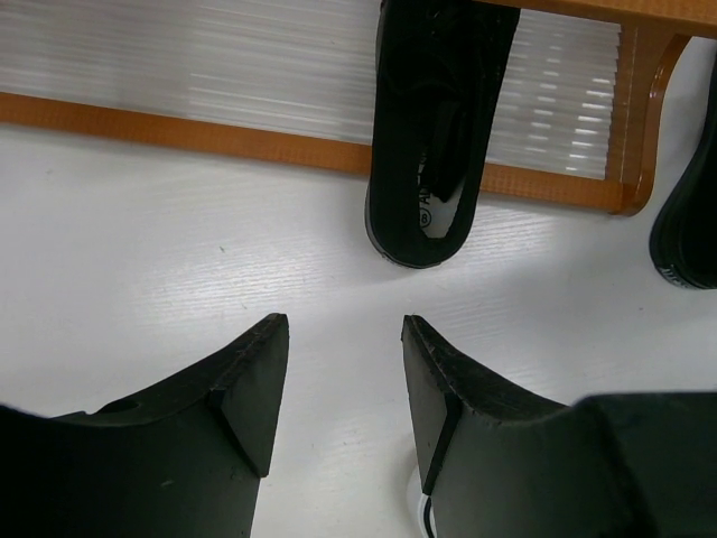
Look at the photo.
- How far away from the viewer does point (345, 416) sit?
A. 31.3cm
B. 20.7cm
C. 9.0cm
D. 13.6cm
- A
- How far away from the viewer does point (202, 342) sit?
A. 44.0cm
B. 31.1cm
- B
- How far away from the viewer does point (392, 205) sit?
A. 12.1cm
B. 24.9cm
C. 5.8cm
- B
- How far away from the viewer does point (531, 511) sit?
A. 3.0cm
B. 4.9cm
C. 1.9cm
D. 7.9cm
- B
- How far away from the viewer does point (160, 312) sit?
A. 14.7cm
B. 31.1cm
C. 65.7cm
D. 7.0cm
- B
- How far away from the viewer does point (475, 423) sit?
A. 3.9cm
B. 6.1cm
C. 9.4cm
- B
